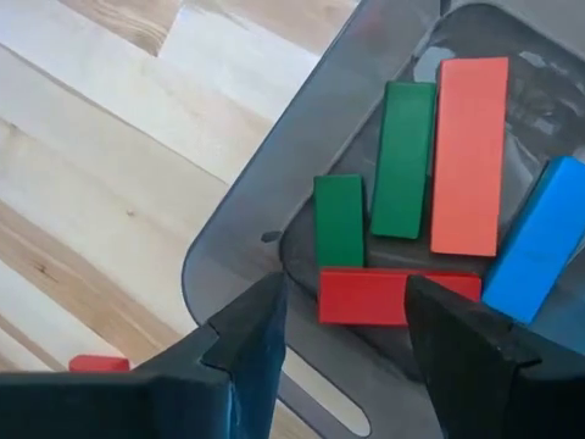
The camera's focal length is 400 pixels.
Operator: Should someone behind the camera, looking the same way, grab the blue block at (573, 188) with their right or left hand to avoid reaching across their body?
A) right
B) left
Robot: A
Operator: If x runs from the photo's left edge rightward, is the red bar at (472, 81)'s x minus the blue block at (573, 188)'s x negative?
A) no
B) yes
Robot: B
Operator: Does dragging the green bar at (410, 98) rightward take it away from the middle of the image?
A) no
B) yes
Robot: B
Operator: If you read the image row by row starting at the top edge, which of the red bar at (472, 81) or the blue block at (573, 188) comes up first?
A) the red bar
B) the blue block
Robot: A
